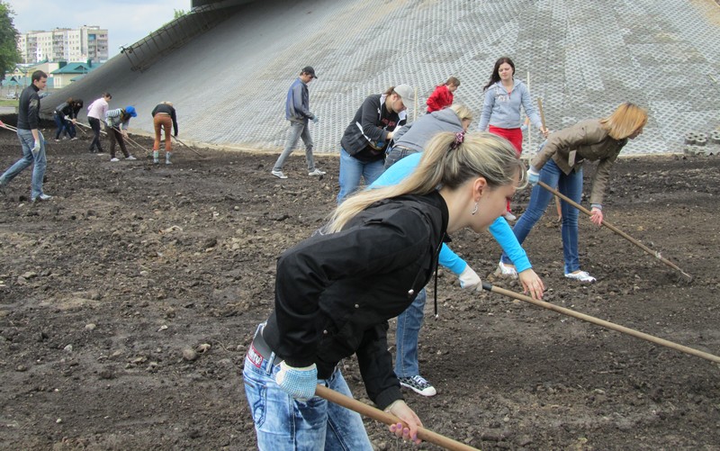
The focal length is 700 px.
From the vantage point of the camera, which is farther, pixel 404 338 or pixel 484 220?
pixel 404 338

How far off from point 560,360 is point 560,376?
227 millimetres

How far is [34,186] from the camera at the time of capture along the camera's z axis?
31.8ft

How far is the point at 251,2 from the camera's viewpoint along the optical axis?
100ft

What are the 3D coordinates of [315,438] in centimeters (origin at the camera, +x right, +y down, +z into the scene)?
(-14, 66, 216)

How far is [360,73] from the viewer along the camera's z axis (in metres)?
16.8

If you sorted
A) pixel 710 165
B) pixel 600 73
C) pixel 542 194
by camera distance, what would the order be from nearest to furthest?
pixel 542 194 → pixel 710 165 → pixel 600 73

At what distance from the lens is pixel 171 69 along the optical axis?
26.2m

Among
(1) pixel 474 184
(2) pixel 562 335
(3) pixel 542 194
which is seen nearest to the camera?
(1) pixel 474 184

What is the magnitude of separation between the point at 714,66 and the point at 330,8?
13062mm

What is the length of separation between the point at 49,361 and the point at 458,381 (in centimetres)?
259

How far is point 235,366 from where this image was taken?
173 inches

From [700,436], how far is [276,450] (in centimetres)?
250

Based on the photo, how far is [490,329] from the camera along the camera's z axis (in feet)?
16.3

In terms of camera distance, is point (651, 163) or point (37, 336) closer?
point (37, 336)

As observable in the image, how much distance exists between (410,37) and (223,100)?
5283 millimetres

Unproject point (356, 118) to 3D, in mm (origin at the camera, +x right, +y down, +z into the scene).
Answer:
(-28, -958, 6285)

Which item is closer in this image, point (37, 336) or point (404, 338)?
point (404, 338)

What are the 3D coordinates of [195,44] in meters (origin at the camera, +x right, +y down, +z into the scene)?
(-6.62, -7.29, 28.33)

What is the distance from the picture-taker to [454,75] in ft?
49.2

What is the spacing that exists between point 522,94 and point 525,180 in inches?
239

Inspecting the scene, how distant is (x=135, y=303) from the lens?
18.2 ft

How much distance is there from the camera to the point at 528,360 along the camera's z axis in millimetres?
4445
